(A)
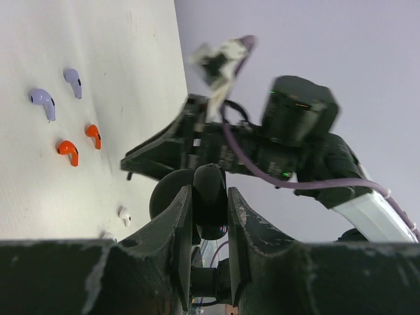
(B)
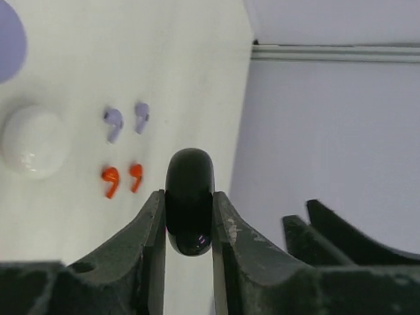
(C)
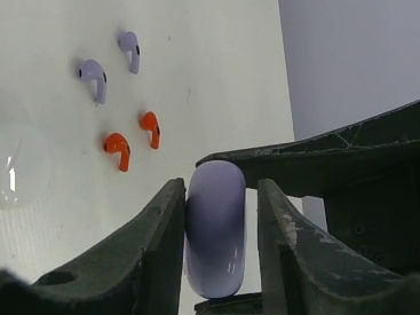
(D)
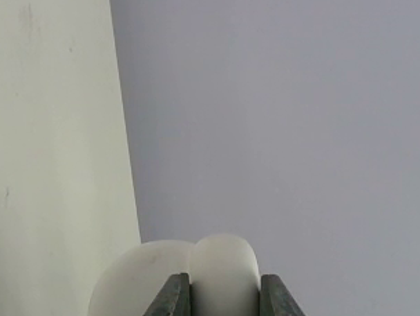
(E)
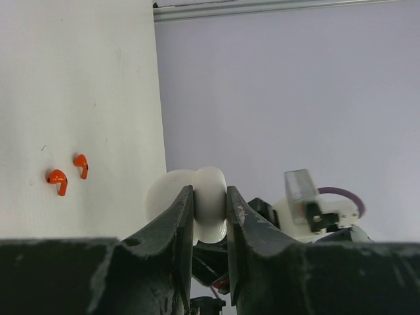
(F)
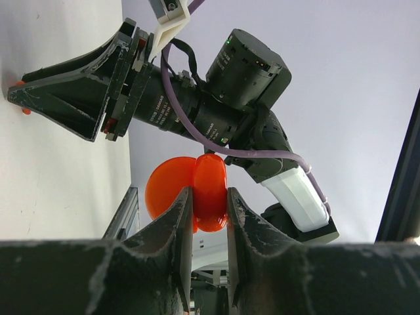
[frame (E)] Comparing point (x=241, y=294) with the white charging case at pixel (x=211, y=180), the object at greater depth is the white charging case at pixel (x=211, y=180).
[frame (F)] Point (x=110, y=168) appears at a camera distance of 54.0 cm.
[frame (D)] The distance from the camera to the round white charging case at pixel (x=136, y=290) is 16.0 cm.
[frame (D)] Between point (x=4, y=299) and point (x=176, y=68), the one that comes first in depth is point (x=4, y=299).
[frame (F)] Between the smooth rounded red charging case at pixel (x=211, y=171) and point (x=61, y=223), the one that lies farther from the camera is point (x=61, y=223).
